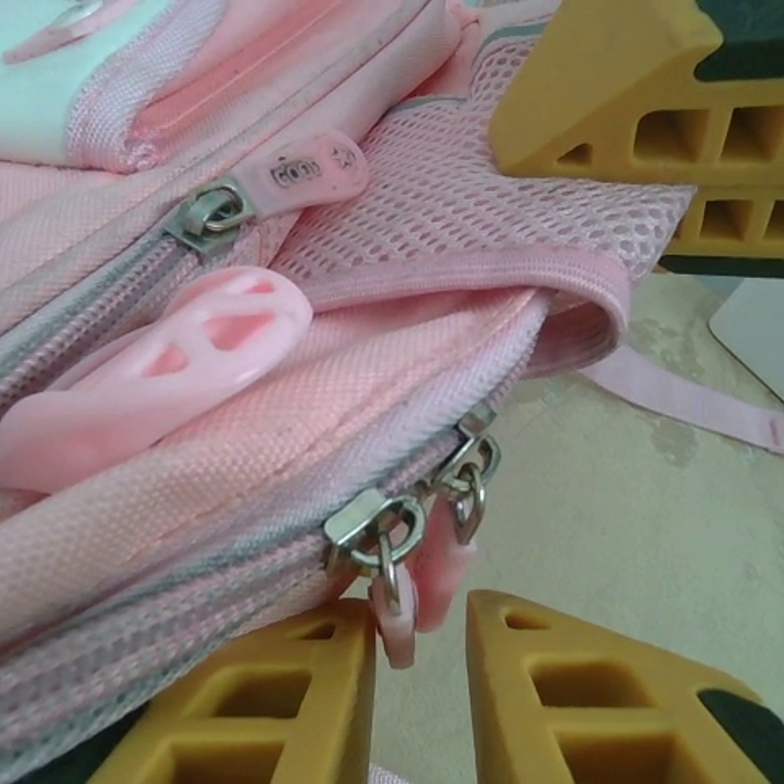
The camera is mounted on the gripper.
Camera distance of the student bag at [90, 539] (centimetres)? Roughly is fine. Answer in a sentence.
In camera coordinates, the student bag at [90, 539] has a depth of 6 centimeters.
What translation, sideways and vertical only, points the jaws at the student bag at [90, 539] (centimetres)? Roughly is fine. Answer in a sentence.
The end effector points straight at the student bag at [90, 539] after shifting 3 centimeters left and 3 centimeters up.
